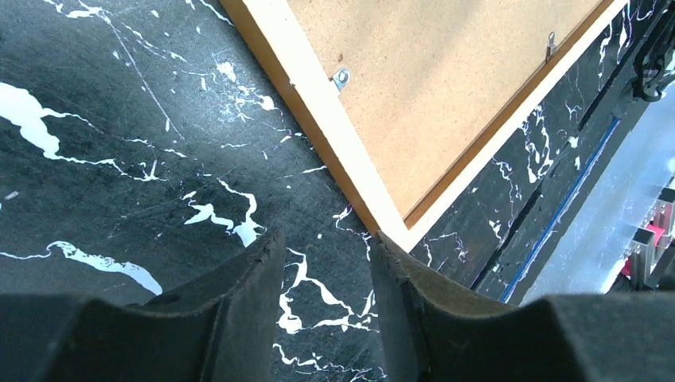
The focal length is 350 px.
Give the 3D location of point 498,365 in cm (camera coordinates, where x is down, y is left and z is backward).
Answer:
(2.2, -2.1, -4.3)

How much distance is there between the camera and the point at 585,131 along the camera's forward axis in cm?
37.9

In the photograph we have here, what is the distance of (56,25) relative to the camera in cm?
10.5

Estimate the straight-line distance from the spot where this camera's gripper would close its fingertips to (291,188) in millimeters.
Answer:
38

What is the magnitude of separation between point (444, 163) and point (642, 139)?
1.643 feet

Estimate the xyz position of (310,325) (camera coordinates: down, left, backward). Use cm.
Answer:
(8.3, 1.4, -21.9)

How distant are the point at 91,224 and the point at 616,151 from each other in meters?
0.588

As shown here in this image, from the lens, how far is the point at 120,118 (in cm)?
12.2

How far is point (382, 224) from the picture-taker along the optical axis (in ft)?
0.654

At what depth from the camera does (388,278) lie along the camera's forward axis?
0.102 metres

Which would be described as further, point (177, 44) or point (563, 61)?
point (563, 61)

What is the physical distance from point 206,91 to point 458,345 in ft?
0.417

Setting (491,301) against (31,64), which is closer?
(491,301)

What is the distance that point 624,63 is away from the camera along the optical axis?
379mm

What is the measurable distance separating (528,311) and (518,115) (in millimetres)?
249

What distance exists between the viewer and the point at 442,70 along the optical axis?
196 millimetres

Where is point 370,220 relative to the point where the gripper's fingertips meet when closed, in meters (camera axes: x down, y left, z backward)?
(-0.002, -0.025, -0.052)

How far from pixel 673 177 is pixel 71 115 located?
42.08 inches

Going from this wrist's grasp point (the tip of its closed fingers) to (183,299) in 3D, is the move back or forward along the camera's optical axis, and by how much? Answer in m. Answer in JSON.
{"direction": "back", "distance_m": 0.076}

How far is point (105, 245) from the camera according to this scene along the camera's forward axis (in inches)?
5.25

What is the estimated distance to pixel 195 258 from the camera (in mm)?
158

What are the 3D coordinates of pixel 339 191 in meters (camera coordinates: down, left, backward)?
(-0.002, -0.005, -0.195)

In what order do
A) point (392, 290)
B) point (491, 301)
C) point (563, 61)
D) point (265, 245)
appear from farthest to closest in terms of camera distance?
point (563, 61), point (265, 245), point (392, 290), point (491, 301)

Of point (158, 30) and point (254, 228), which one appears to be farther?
point (254, 228)

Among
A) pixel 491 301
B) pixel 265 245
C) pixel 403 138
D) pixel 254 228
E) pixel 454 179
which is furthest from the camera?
pixel 454 179

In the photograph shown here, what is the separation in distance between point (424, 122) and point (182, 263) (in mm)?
150

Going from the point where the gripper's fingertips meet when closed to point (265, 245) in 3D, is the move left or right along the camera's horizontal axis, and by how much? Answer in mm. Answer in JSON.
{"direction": "left", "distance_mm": 20}
